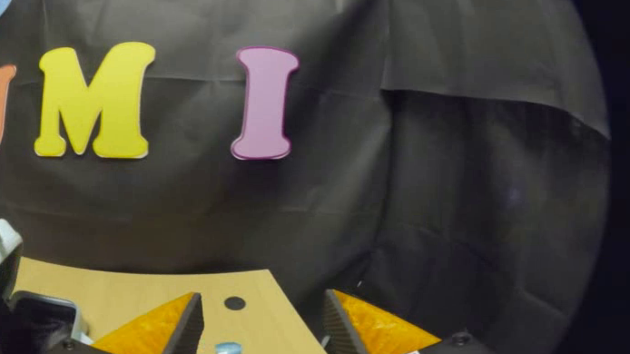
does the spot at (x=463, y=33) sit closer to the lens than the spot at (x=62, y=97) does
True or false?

false

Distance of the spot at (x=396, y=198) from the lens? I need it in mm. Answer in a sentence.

The distance between the lens and the spot at (x=396, y=198) is 1012 mm.

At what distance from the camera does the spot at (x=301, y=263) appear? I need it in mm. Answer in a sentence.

Looking through the camera, the spot at (x=301, y=263) is about 929 mm away.

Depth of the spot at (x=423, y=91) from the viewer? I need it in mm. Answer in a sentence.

In camera coordinates, the spot at (x=423, y=91) has a depth of 878 mm.

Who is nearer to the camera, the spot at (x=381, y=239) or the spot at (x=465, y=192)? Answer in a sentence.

Of the spot at (x=381, y=239) and the spot at (x=465, y=192), the camera is closer to the spot at (x=465, y=192).

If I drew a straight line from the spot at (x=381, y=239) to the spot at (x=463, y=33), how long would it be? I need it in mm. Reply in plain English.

Straight-line distance, the spot at (x=381, y=239) to the spot at (x=463, y=33): 834 mm.

